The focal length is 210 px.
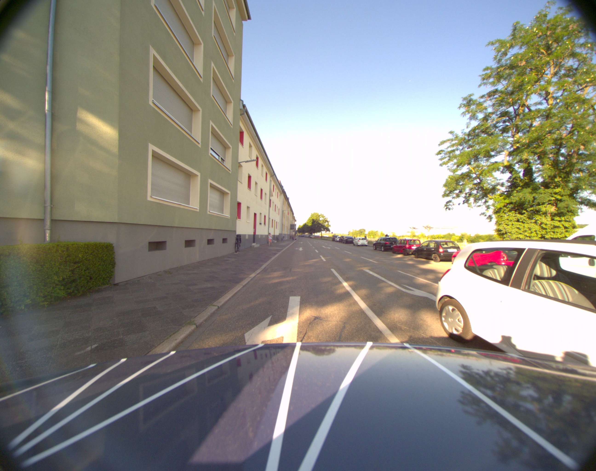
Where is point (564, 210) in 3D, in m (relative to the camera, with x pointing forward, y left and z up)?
(12.60, -15.96, 1.63)

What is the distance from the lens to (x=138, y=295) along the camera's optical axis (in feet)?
17.2

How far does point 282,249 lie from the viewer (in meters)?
21.9

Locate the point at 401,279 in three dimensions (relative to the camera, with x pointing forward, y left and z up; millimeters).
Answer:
(8007, -3918, -1599)

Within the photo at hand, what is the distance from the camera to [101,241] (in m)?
5.17

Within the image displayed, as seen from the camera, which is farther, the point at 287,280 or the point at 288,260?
the point at 288,260

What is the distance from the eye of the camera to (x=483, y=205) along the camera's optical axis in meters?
17.4

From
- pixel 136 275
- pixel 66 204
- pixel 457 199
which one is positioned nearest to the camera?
pixel 66 204

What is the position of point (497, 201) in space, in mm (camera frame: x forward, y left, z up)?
(15289, -14450, 2684)

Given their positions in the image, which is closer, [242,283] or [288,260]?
[242,283]

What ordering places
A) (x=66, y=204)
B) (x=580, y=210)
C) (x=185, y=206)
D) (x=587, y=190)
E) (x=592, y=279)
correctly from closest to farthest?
(x=592, y=279) → (x=66, y=204) → (x=185, y=206) → (x=587, y=190) → (x=580, y=210)

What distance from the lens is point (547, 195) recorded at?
13.5 meters

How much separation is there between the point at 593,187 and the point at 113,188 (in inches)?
884

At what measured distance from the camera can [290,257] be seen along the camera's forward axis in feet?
49.8

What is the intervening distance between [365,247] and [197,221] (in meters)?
26.3

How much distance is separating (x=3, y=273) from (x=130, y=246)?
2.69 meters

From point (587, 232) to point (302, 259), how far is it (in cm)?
1128

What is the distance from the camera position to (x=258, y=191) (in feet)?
75.5

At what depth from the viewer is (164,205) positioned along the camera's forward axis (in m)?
7.16

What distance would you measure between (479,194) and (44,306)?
2344cm

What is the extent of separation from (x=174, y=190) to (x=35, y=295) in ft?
17.9

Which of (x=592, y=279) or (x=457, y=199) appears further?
(x=457, y=199)

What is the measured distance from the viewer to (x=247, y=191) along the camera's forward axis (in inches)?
732
